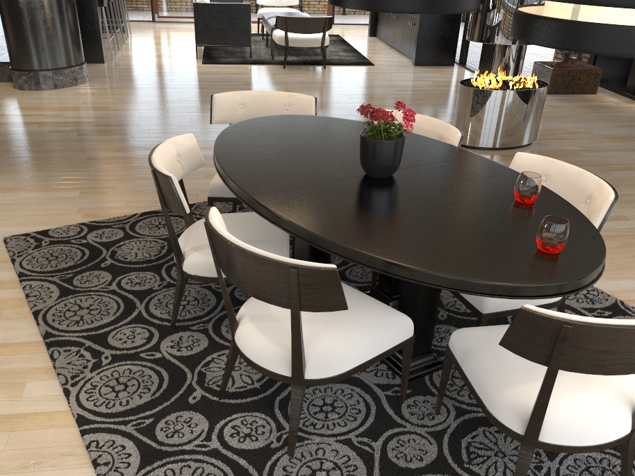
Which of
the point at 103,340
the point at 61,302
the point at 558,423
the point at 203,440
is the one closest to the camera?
the point at 558,423

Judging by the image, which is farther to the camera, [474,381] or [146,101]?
[146,101]

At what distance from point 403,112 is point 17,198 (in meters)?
2.98

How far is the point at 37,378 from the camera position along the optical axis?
2505 mm

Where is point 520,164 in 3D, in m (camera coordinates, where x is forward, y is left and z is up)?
(2.88, -0.93, 0.33)

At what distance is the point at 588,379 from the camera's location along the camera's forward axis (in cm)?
195

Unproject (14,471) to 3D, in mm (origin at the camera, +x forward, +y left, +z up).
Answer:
(2039, 1055, -809)

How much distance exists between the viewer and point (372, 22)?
471 inches

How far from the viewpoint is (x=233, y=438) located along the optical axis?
7.23ft

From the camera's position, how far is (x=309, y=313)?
7.32ft

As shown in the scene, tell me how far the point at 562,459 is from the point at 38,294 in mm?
2540

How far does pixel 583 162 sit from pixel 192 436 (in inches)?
178

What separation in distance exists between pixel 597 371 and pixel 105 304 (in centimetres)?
228

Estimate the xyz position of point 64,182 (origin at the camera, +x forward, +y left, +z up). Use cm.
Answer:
(458, 187, 40)

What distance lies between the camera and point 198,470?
6.74ft

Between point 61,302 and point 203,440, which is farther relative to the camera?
point 61,302

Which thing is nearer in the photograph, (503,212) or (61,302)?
(503,212)

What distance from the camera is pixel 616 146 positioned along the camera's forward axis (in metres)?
5.99

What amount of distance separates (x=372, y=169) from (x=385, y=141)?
0.13 meters

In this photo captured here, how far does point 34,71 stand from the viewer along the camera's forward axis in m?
7.10

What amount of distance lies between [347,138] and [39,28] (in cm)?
533

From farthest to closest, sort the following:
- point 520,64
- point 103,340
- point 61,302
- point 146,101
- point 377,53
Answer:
point 377,53
point 146,101
point 520,64
point 61,302
point 103,340

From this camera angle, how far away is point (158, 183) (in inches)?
100
